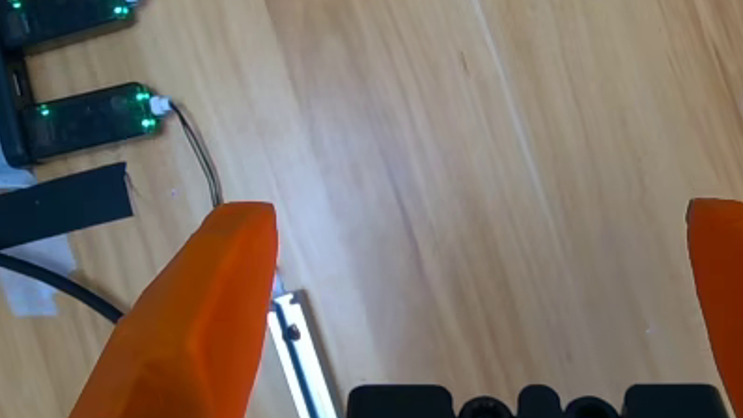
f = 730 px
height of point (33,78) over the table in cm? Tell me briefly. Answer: Measured up from the table, point (33,78) is at 0.0 centimeters.
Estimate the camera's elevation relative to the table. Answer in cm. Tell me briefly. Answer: The lens's height over the table is 32.7 centimeters.
